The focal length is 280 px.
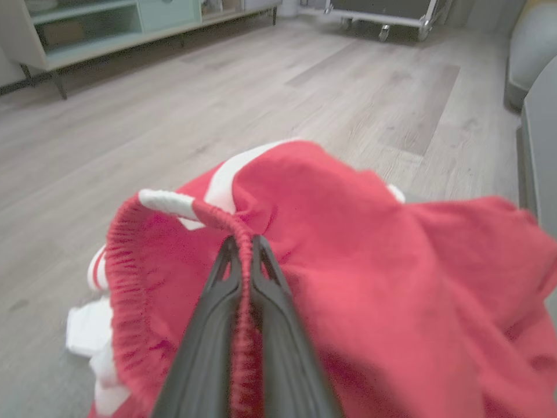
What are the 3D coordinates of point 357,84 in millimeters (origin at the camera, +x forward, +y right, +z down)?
(1514, 396, -630)

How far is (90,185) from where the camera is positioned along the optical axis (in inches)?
31.96

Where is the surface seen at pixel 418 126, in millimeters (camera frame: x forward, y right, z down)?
(1206, 550, -326)

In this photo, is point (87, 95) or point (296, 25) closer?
point (87, 95)

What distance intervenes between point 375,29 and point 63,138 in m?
2.463

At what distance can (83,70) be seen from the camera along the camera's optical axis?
5.075ft

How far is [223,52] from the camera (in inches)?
72.98

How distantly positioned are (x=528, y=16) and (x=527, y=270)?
7.757 ft

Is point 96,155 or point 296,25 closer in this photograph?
point 96,155

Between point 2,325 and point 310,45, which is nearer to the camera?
point 2,325

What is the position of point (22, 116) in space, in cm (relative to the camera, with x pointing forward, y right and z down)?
(110.9, -111.7, -41.2)

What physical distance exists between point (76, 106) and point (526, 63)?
195.0cm

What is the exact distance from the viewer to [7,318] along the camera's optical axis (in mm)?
493

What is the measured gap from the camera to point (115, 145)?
3.218 ft

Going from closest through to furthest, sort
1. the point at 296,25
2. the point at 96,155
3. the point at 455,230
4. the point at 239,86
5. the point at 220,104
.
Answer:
the point at 455,230 < the point at 96,155 < the point at 220,104 < the point at 239,86 < the point at 296,25

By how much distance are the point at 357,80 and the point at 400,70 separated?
330mm

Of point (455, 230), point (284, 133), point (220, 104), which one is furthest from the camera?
point (220, 104)

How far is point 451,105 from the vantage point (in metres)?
1.381

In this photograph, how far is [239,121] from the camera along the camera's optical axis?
116.8cm

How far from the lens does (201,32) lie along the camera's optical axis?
221.5 cm

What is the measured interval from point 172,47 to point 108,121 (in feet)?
3.574

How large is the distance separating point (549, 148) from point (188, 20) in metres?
1.804

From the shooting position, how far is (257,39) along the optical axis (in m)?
2.107
